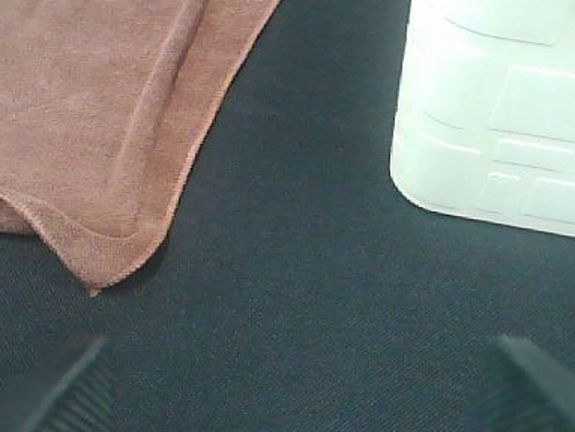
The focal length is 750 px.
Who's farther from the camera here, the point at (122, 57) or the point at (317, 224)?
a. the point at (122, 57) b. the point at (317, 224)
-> a
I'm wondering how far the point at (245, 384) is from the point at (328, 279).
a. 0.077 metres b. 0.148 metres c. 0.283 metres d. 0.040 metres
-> a
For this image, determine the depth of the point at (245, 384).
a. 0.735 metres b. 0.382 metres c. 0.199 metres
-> b
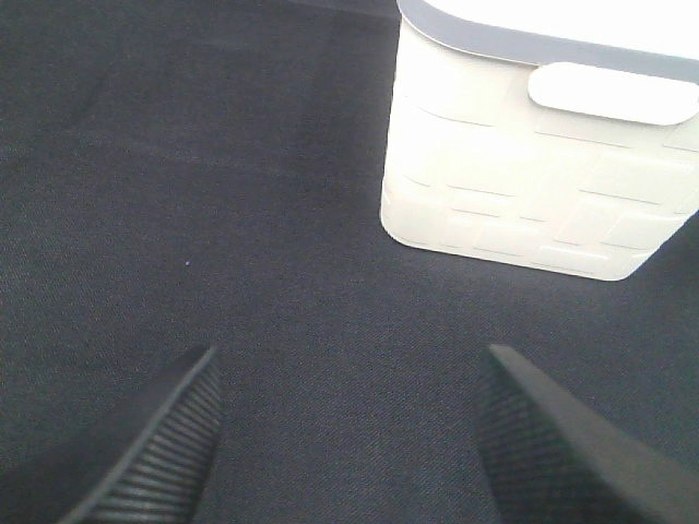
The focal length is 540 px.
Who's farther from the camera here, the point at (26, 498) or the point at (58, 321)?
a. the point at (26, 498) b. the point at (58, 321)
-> b
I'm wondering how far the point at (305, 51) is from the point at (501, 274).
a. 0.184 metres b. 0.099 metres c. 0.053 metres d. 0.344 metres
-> d
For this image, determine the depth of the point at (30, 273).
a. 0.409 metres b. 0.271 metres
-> a
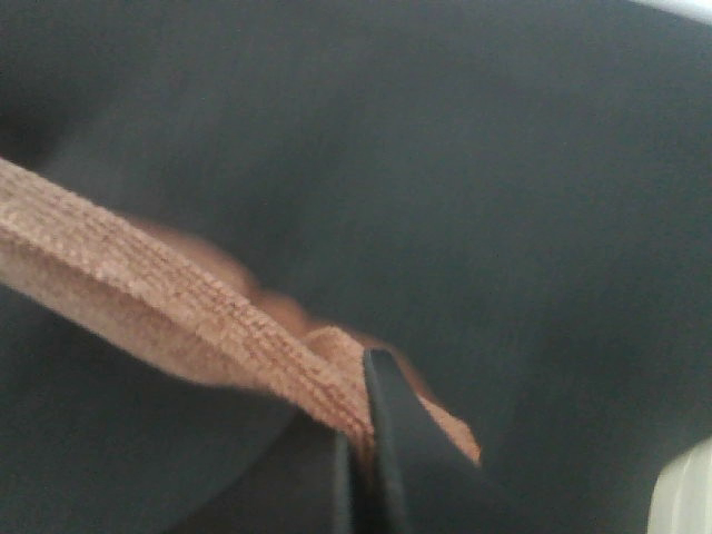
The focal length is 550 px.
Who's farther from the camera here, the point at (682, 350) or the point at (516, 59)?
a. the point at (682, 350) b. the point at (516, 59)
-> b
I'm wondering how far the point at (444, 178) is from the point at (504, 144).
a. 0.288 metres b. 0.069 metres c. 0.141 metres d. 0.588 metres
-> b
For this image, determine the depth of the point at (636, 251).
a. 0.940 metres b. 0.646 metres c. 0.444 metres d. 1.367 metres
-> c
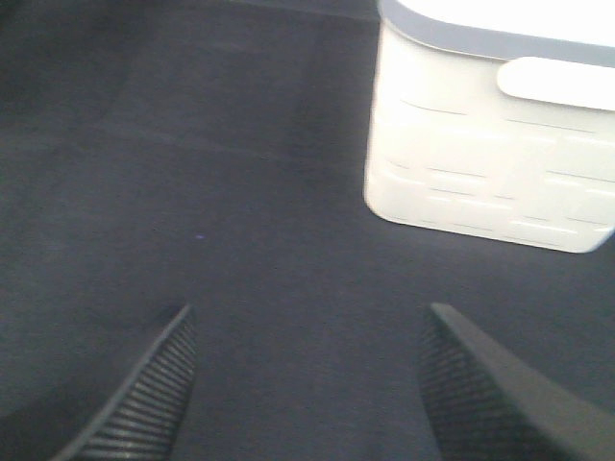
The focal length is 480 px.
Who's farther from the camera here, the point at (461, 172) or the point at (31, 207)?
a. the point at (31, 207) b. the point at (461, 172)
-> a
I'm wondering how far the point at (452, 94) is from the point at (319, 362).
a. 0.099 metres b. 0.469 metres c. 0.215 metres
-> c
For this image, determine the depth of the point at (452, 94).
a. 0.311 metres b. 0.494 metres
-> a
